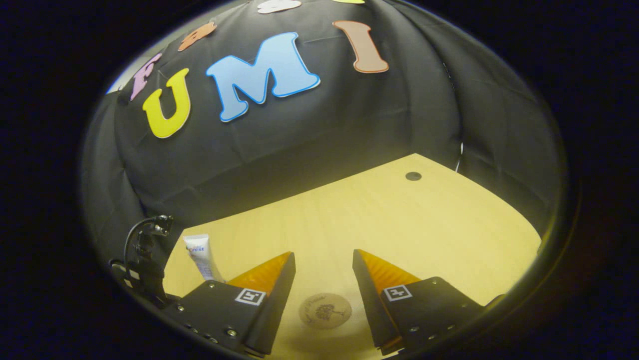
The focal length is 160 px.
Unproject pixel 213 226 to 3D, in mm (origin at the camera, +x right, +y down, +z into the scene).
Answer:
(-416, 187, 510)

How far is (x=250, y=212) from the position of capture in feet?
1.804

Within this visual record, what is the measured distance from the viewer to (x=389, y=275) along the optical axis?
0.091 m

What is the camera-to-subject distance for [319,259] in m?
0.304

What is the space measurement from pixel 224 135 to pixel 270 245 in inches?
17.12

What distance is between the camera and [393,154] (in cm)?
59.3

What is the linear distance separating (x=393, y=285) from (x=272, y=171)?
1.769 feet

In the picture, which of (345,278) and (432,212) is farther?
(432,212)

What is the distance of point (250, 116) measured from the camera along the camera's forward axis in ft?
1.477

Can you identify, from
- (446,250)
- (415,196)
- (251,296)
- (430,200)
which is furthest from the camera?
(415,196)

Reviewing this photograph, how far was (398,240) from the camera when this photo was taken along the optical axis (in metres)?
0.288

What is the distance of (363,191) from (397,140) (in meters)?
0.289

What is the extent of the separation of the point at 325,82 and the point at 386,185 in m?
0.424

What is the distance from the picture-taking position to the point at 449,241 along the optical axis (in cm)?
22.9

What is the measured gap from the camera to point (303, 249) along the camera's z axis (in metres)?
0.339

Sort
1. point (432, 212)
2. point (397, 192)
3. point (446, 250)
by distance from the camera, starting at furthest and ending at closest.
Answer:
point (397, 192)
point (432, 212)
point (446, 250)

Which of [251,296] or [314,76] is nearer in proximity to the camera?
[251,296]

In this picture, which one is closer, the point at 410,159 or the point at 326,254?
the point at 326,254

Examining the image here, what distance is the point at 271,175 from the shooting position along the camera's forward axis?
0.560 meters

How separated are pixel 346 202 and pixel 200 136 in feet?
1.881

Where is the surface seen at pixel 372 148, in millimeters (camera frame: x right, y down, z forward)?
(195, -150, 566)

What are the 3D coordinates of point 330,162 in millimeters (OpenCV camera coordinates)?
(38, -87, 571)

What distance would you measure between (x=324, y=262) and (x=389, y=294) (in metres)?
0.258
